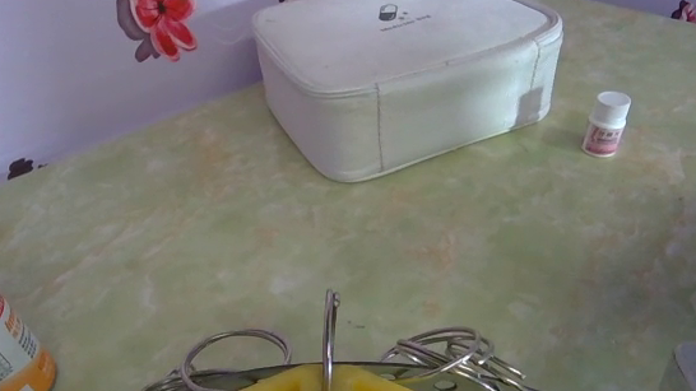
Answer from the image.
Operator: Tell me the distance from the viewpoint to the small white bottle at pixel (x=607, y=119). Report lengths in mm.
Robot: 413 millimetres.
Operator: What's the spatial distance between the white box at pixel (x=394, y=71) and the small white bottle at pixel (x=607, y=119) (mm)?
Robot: 182 millimetres.
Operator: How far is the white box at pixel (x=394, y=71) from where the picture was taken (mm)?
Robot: 406 millimetres.
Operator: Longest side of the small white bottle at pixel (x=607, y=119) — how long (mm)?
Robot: 55 millimetres.
